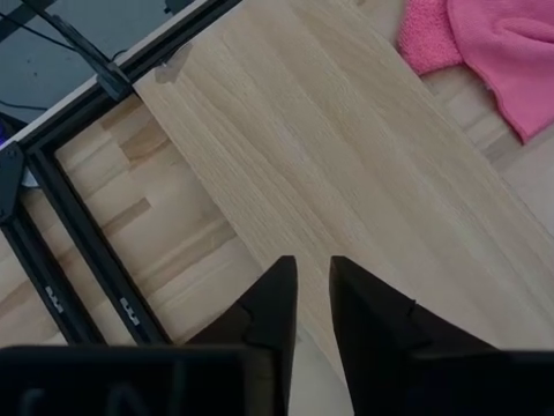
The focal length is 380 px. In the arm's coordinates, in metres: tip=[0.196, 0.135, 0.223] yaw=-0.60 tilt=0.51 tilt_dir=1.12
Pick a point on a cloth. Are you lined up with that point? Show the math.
Cloth: at (552, 47)
Spot straight below the gripper: (312, 272)
Gap right in the picture ≈ 0.207 m
Gap up in the picture ≈ 0.188 m
Picture right, in the arm's axes = (cos(yaw), sin(yaw)) = (cos(-0.60), sin(-0.60)) = (0.825, -0.565)
Picture up, in the arm's axes = (-sin(yaw), cos(yaw)) = (0.565, 0.825)
Move = gap right * picture right + gap up * picture up = 0.207 * (0.825, -0.565) + 0.188 * (0.565, 0.825) = (0.277, 0.038) m
Target = tip + move = (0.196, 0.135) + (0.277, 0.038) = (0.473, 0.173) m
Length of the move = sqrt(0.277^2 + 0.038^2) = 0.280 m
Lined up (within 0.02 m)? 0.280 >= 0.02, so no
